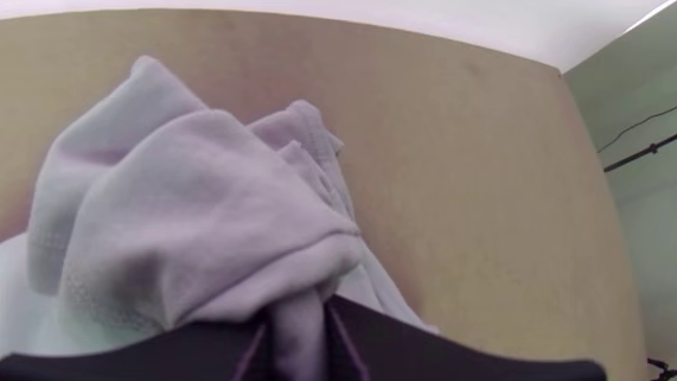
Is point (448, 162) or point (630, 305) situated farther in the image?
point (630, 305)

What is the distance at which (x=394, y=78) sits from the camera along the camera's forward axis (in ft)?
1.172

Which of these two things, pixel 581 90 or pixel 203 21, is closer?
pixel 203 21

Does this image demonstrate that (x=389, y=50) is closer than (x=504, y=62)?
Yes

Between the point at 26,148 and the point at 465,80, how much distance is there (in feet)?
1.342

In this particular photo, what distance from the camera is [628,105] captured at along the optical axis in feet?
4.567

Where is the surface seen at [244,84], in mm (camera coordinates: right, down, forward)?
(-64, -73, 271)

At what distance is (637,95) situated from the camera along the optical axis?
135.4 cm

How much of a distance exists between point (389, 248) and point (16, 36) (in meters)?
0.298

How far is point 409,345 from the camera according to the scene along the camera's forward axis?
6.1cm

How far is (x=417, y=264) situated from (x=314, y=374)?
0.737 feet

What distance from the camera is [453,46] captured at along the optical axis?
439 mm

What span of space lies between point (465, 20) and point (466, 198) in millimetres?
265

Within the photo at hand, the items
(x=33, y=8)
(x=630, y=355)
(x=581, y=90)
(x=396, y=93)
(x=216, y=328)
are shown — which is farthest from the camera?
(x=581, y=90)

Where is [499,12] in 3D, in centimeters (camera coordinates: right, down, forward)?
(22.3, -24.0, 49.1)

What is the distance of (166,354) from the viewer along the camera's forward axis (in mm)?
54

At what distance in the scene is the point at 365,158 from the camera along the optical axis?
306 millimetres

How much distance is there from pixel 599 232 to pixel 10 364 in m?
0.640

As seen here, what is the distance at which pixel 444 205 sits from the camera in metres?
0.335

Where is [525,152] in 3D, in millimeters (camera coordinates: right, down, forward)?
(222, -45, 448)

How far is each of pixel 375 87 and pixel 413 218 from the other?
0.116 m

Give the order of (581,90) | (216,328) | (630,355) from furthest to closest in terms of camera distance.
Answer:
(581,90) > (630,355) > (216,328)

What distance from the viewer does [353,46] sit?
345 millimetres
